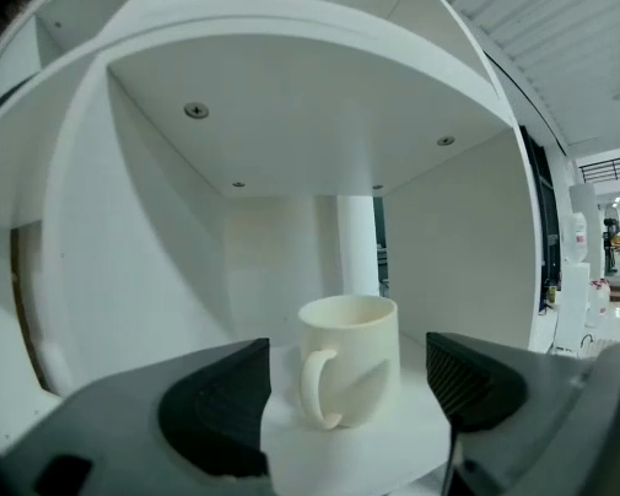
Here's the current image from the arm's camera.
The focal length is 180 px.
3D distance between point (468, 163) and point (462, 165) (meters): 0.007
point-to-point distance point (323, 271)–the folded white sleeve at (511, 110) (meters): Can't see any folded white sleeve
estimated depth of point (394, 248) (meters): 0.271
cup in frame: Y
